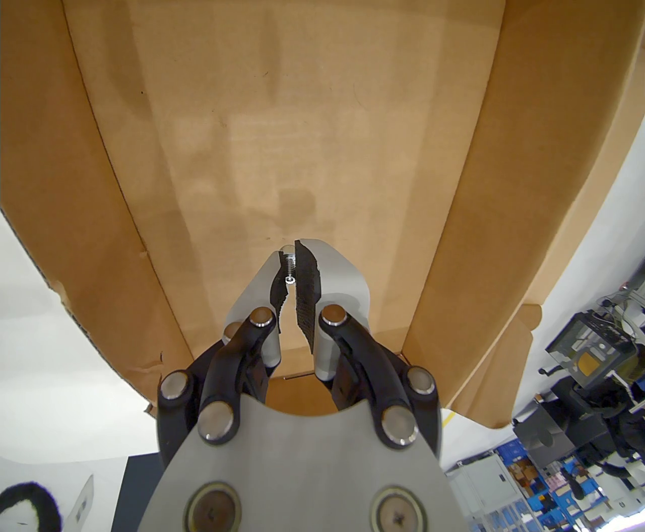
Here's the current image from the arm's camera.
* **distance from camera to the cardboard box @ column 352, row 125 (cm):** 13
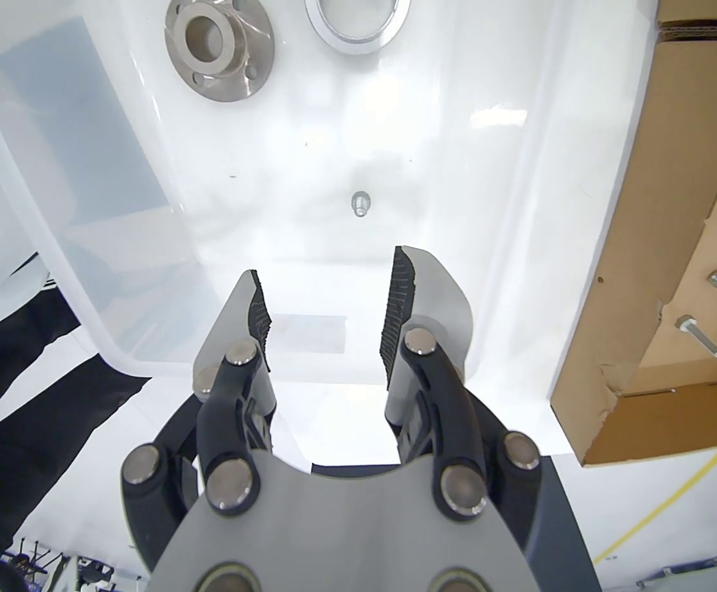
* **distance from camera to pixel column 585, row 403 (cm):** 26
